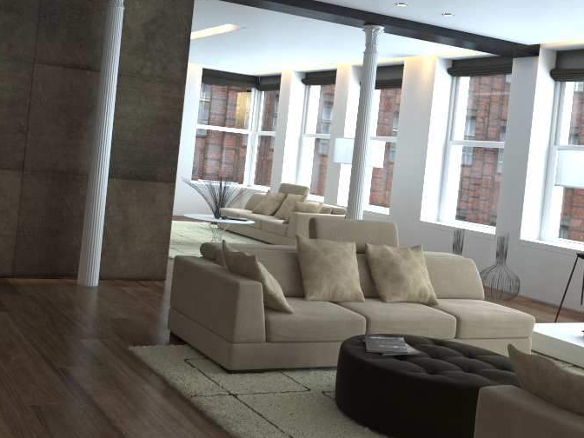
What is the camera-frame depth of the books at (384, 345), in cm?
433.1
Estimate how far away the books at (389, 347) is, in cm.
432.7
